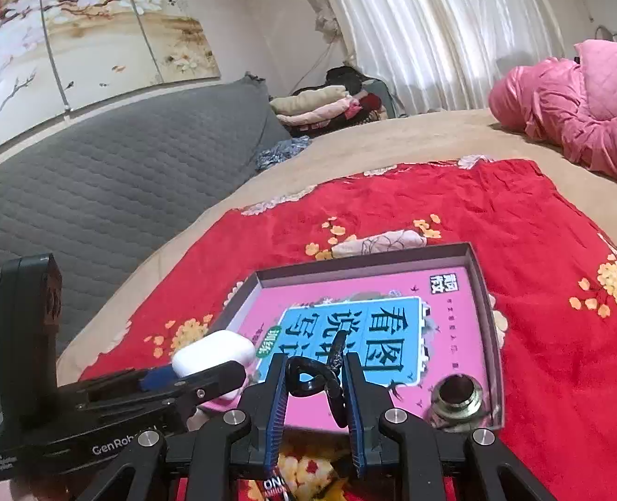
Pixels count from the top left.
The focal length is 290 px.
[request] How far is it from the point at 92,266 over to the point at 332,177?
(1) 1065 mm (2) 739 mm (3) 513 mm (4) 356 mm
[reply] 2
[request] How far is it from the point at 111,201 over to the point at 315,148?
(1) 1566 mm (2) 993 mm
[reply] 2
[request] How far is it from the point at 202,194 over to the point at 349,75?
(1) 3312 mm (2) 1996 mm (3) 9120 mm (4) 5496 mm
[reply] 2
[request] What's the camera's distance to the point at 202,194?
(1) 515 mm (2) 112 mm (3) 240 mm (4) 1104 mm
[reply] 4
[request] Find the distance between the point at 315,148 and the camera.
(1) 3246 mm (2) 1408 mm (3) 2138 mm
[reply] 2
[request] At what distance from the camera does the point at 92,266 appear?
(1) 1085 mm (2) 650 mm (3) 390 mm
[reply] 2
